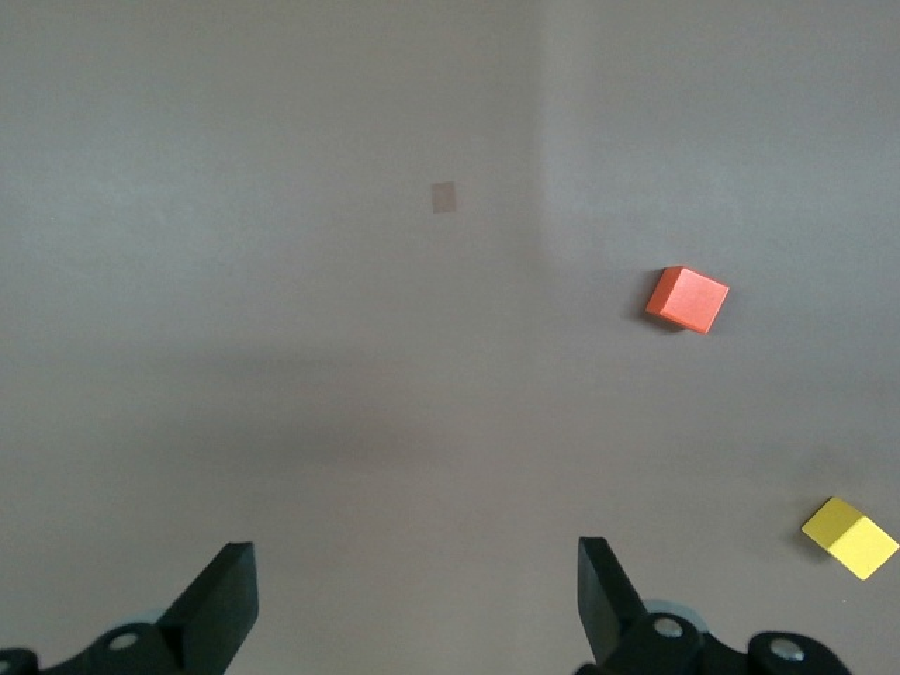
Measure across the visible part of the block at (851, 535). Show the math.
True size ≈ 4.9 cm
Opposite edges: (835, 556), (867, 517)
Size in pixels = √((867 - 835)² + (556 - 517)²) = 50 px
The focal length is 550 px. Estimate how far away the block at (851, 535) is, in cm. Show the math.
Distance from the camera = focal length × true size / size in pixels = 550 × 4.9 / 50 = 53.9 cm
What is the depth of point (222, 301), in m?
0.572
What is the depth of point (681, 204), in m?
0.538
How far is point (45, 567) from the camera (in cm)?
62.3
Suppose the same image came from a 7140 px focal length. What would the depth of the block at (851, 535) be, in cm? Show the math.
Distance from the camera = focal length × true size / size in pixels = 7140 × 4.9 / 50 = 699.7 cm
